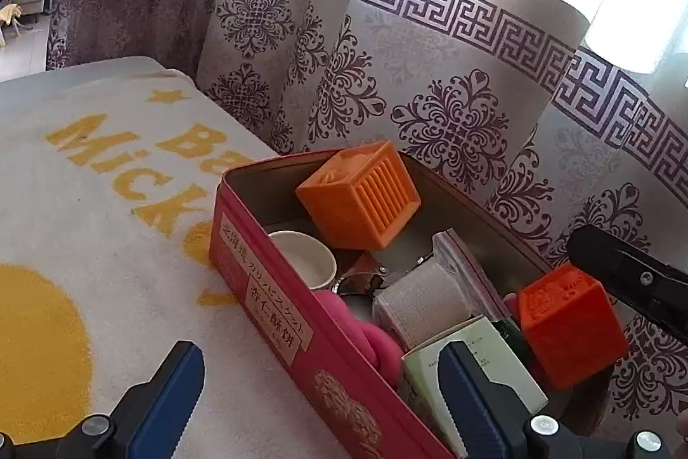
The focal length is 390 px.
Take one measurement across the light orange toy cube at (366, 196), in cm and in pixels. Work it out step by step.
Real size ≈ 7.2 cm
Edge pixels: (317, 227), (407, 171)
Size in the image = sqrt((407 - 317)^2 + (227 - 171)^2) = 106 px
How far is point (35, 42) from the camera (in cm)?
220.2
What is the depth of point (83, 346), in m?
0.18
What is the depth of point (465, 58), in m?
0.33
